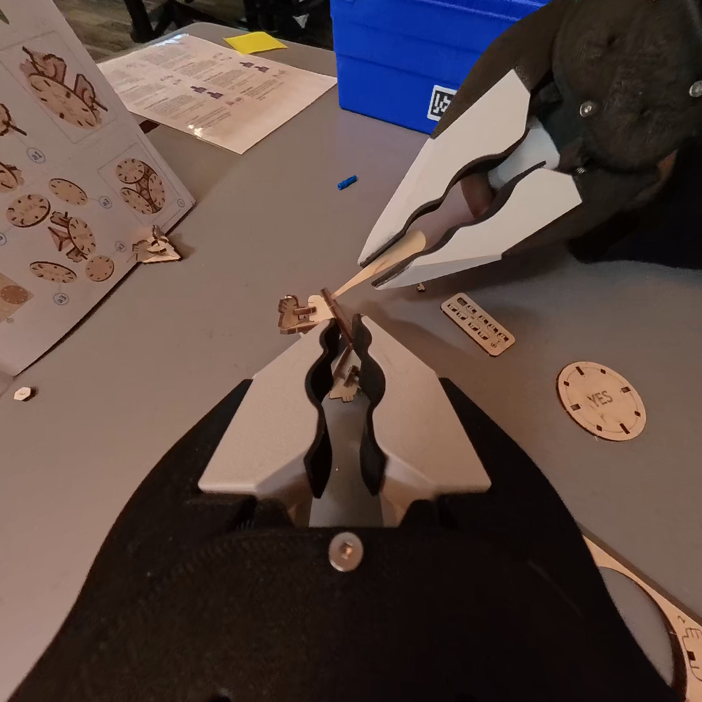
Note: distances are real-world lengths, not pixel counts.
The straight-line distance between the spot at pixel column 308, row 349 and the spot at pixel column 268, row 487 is 5.5cm.
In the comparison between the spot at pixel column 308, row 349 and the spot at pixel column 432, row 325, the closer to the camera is the spot at pixel column 308, row 349.
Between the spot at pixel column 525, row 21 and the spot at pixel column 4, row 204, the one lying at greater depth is the spot at pixel column 4, row 204.
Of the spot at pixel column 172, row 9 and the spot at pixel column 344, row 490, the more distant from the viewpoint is the spot at pixel column 172, row 9.
